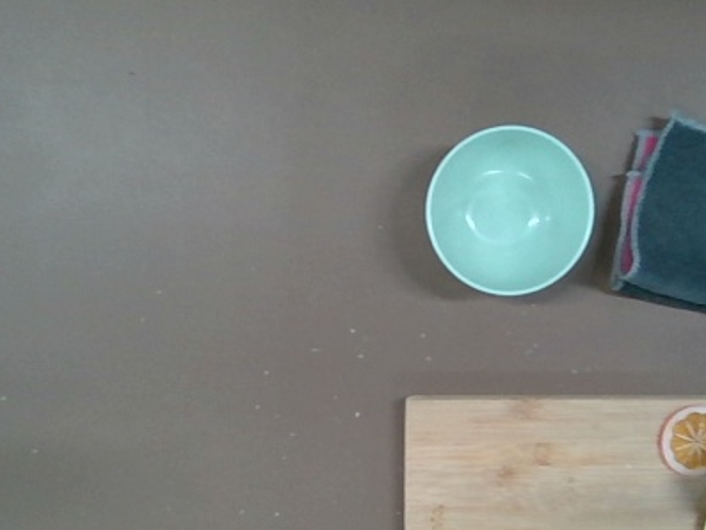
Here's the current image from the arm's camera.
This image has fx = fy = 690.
For this image, is the spot at column 27, row 276 less than 30 centimeters away from the camera? Answer yes or no. No.
At what distance from the camera does the spot at column 610, row 221 appear? [centimeters] Approximately 53.8 centimeters.
For this image, determine the depth of the spot at column 283, row 498. [centimeters] Roughly 56.4 centimeters from the viewpoint.
the depth at the spot at column 694, row 173? [centimeters] It's roughly 51.7 centimeters from the lens.
How far does the spot at column 475, row 208 lie from the point of view of this shot? [centimeters] The depth is 53.2 centimeters.
Determine the distance from the spot at column 472, row 265 to the spot at column 694, row 173. [centimeters] Around 18.7 centimeters, point to point.
Tell me the distance between the camera and the spot at column 472, row 265. [centimeters] The camera is 51.9 centimeters from the spot at column 472, row 265.
